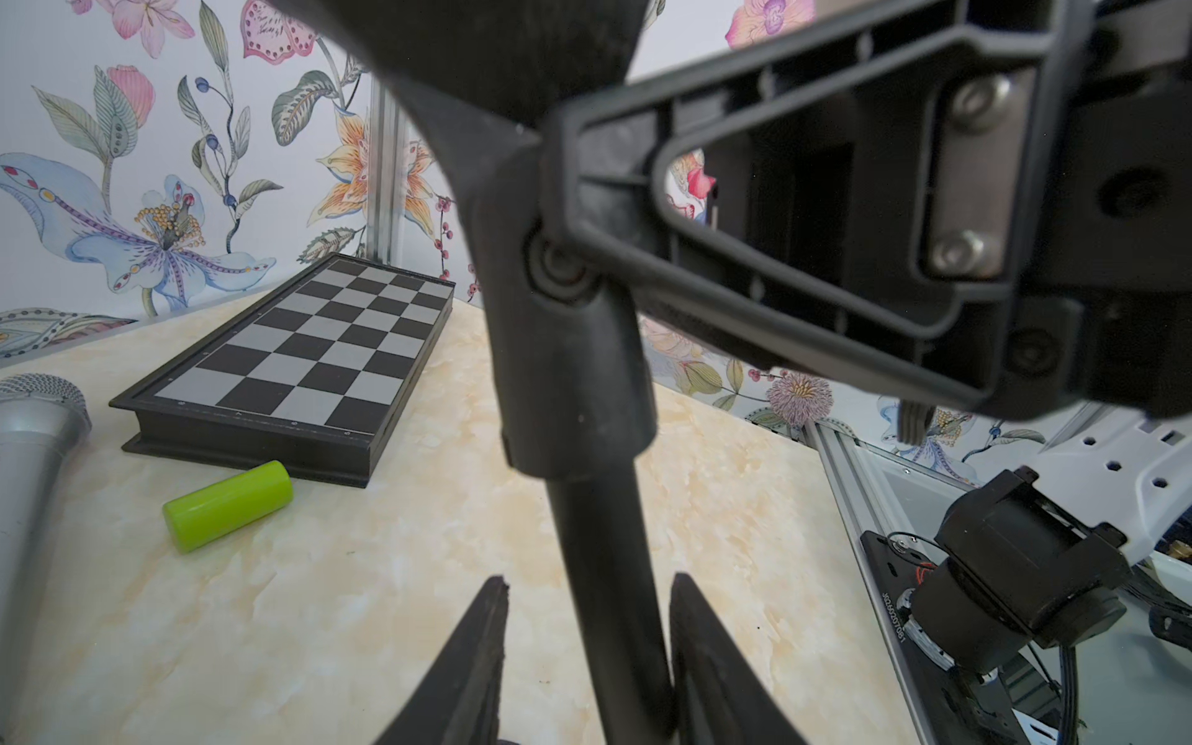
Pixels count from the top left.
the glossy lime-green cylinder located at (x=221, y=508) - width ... 2.9 cm
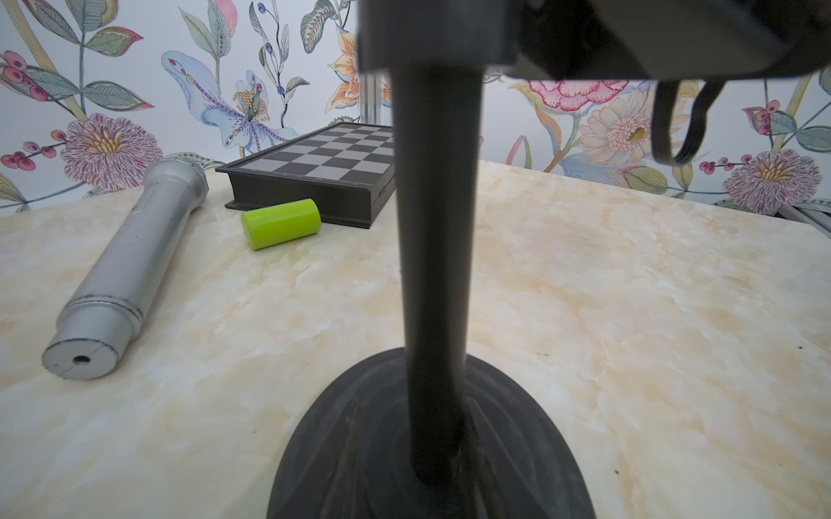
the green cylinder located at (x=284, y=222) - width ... 2.9 cm
